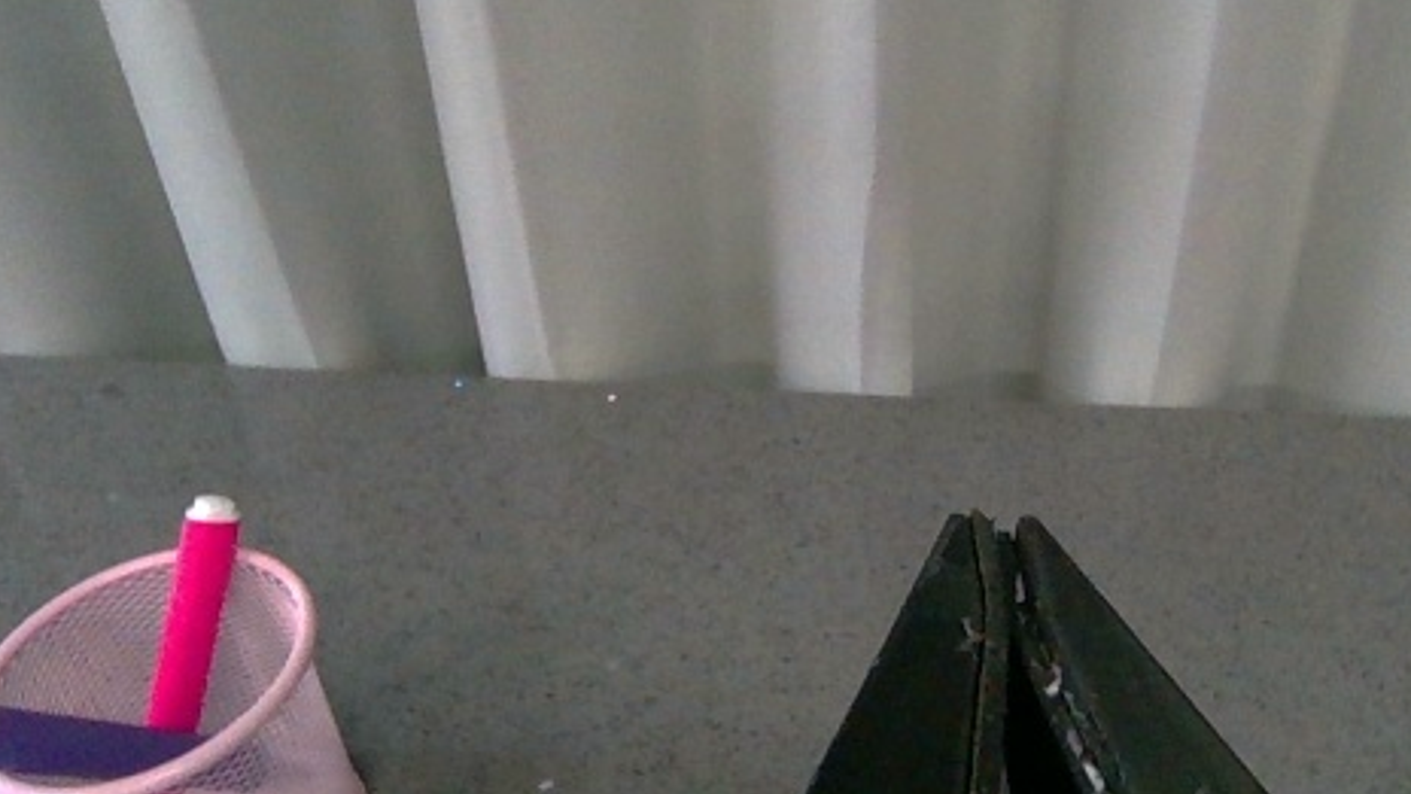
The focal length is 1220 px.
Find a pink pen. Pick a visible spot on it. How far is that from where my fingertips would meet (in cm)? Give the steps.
Where the fingertips would meet: pixel (959, 551), depth ≈ 10.0 cm
Pink pen: pixel (211, 524), depth ≈ 35.5 cm
Forward = object depth - fingertip depth = 35.5 - 10.0 = 25.5 cm
Right of the fingertips ≈ -20.1 cm
Down from the fingertips ≈ 5.0 cm
Distance = √(forward² + right² + down²) = √(25.5² + (-20.1)² + 5.0²) = 32.9 cm
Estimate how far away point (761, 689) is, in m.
0.453
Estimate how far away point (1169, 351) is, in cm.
59.4
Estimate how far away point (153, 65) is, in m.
0.534
